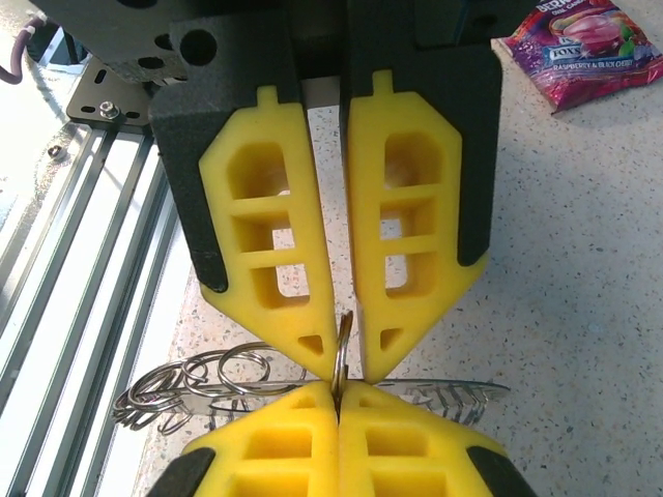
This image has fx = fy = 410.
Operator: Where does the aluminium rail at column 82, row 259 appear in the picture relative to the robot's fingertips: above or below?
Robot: Above.
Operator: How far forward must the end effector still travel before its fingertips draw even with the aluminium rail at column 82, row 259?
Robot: 17.5 centimetres.
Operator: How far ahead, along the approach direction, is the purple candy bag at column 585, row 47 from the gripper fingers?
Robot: 32.8 centimetres.
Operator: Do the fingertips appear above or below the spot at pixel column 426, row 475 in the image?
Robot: Above.
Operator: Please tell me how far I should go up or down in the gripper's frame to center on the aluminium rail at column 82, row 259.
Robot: Down: 5.3 centimetres.
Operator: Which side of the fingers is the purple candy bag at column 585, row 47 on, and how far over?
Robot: Right: 21.8 centimetres.
